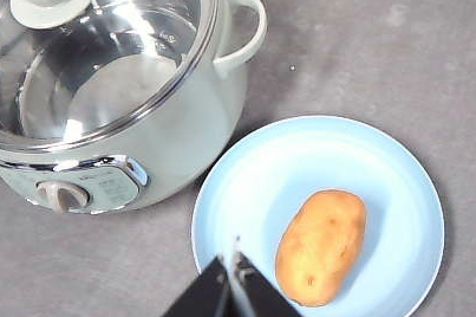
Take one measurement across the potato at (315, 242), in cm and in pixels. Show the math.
Actual size ≈ 5.4 cm
Endpoints: (288, 227), (353, 265)
Apparent size = √((353 - 288)² + (265 - 227)²) = 75 px
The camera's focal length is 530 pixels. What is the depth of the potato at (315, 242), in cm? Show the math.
Distance from the camera = focal length × actual size / apparent size = 530 × 5.4 / 75 = 38.2 cm
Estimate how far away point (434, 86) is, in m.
0.492
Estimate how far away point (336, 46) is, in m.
0.534
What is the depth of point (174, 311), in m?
0.097
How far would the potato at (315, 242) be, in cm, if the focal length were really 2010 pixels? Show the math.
Distance from the camera = focal length × actual size / apparent size = 2010 × 5.4 / 75 = 144.7 cm
